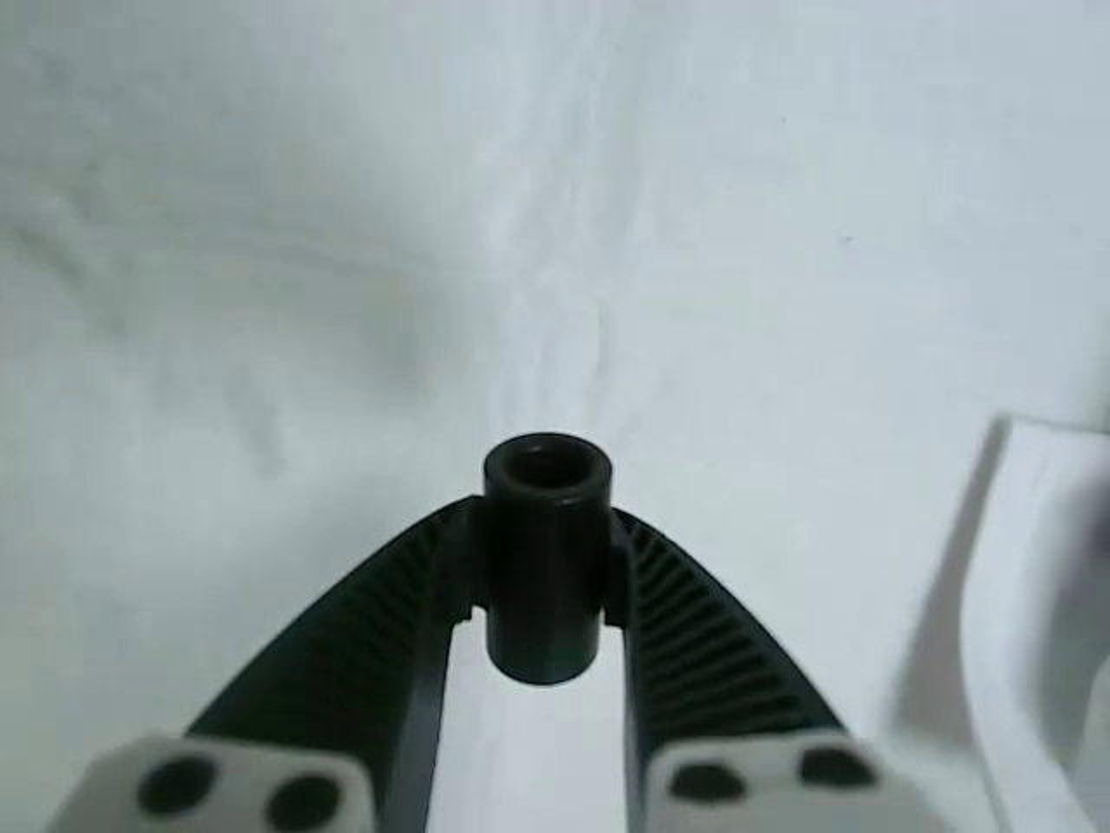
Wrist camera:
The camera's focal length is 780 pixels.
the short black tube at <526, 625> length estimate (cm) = 4
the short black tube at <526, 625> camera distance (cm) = 13
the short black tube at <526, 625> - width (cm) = 2
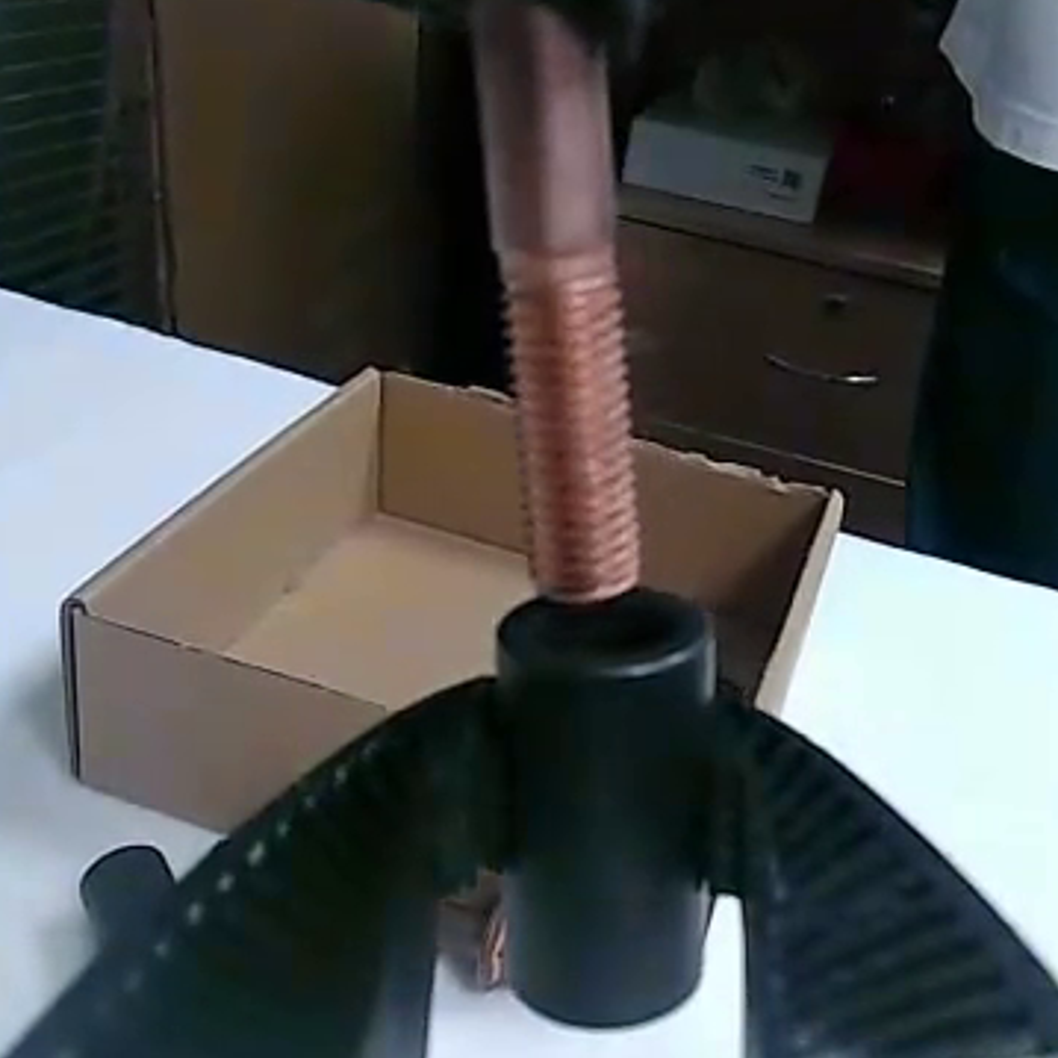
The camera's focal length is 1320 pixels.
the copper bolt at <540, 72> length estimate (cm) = 5
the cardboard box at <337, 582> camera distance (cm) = 40
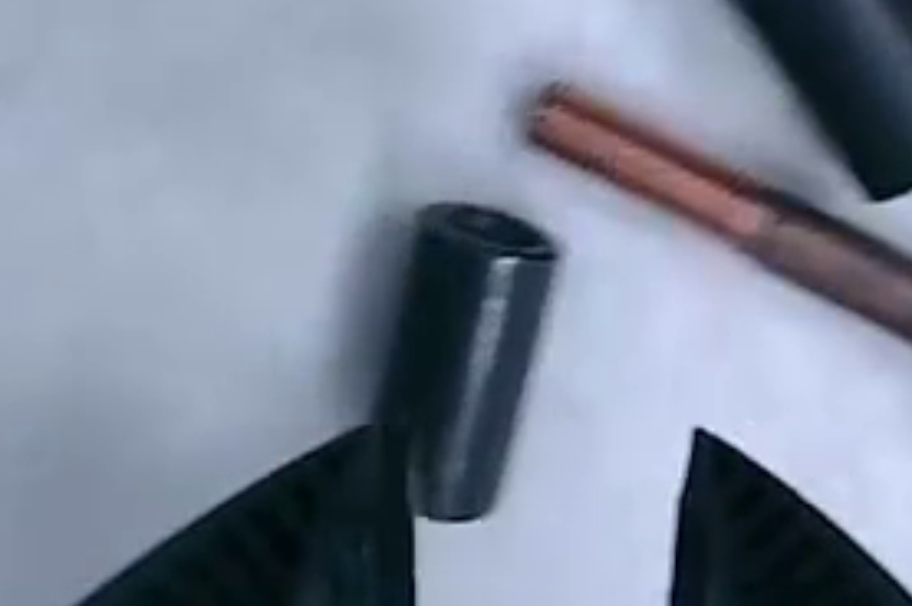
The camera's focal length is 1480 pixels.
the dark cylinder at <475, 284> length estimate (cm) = 4
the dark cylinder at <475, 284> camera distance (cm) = 16
